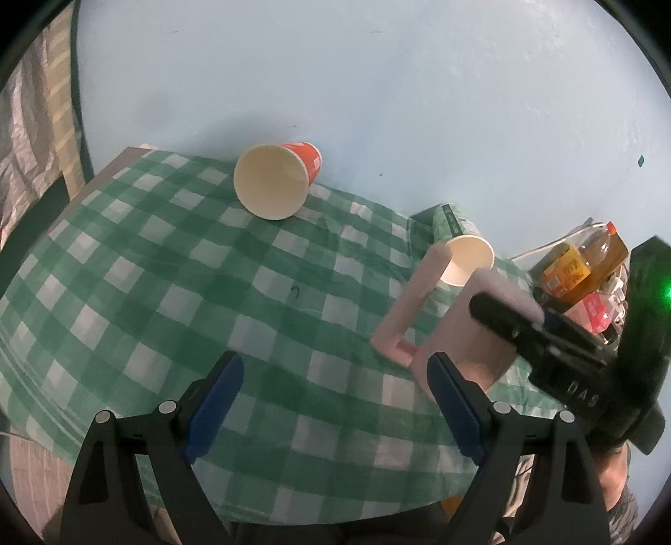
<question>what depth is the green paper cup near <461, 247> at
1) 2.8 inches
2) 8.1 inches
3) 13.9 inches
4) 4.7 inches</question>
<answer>3)</answer>
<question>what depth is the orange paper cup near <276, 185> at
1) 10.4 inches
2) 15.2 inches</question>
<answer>1)</answer>
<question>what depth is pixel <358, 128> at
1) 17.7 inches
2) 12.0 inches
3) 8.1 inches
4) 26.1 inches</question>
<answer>2)</answer>
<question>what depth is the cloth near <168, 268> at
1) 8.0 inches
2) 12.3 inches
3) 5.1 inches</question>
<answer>1)</answer>
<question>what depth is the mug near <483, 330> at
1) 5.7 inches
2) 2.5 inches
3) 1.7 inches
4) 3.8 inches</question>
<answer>1)</answer>
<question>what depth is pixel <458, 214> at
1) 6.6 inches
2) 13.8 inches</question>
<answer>2)</answer>
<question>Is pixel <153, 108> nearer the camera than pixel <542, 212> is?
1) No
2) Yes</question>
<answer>2)</answer>
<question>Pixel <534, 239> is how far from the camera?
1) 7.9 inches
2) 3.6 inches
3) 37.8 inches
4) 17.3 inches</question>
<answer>4)</answer>
